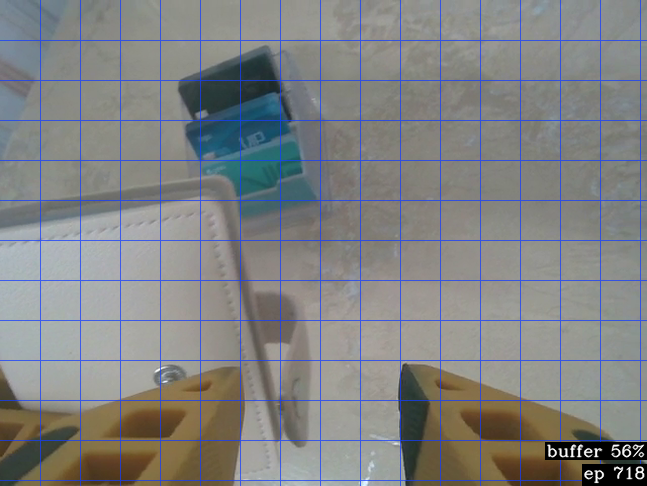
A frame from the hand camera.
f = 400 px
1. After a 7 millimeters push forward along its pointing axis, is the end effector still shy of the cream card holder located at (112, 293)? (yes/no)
yes
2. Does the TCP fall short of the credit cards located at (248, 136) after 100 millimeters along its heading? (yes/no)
yes
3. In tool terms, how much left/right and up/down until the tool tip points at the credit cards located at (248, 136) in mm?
62 millimeters left, then 3 millimeters up
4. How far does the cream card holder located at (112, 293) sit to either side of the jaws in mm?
55 millimeters left
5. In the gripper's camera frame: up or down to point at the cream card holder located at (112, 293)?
up
